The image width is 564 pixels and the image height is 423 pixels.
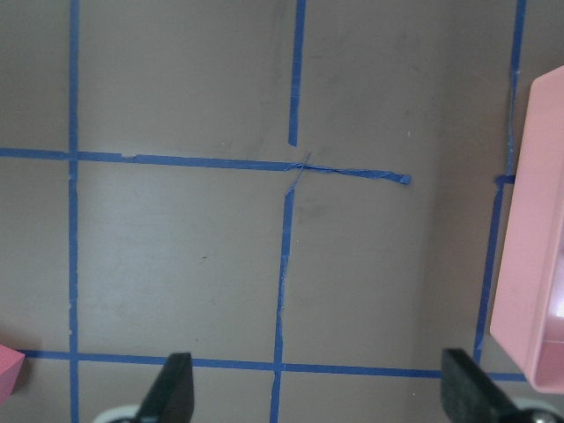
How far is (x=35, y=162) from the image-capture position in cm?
45.4

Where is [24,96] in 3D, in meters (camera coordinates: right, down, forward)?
(-0.282, -0.127, 0.443)

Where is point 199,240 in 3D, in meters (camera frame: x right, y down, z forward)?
(-0.095, 0.031, 0.467)

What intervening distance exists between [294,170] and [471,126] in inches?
7.87

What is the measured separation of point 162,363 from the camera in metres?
0.488

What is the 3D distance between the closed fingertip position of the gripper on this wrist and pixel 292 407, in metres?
0.382

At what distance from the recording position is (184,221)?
1.521 ft

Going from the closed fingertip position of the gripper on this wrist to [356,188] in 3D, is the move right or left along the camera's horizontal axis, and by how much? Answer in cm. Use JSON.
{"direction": "right", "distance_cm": 7.0}

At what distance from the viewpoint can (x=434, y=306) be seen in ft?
1.570

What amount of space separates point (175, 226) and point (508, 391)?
17.50 inches

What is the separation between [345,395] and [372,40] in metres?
0.409

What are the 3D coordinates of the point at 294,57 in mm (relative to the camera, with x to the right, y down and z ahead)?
(12, -166, 437)

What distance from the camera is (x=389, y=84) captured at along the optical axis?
44.1cm

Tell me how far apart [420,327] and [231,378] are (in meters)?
0.234

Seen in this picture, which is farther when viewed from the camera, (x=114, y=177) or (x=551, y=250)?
(x=114, y=177)

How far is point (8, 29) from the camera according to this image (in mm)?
433

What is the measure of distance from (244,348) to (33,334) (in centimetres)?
25.1

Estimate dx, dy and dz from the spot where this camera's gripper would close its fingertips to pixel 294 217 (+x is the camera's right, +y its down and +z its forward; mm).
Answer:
(1, -53, 303)

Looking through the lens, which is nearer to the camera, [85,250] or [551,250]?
[551,250]

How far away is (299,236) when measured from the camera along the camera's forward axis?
466 millimetres

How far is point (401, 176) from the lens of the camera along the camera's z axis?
456mm

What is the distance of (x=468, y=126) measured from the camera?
1.470ft

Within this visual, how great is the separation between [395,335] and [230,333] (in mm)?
195

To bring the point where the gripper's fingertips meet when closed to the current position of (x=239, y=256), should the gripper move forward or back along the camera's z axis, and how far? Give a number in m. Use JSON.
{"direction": "forward", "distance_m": 0.309}

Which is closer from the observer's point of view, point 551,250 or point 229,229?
point 551,250
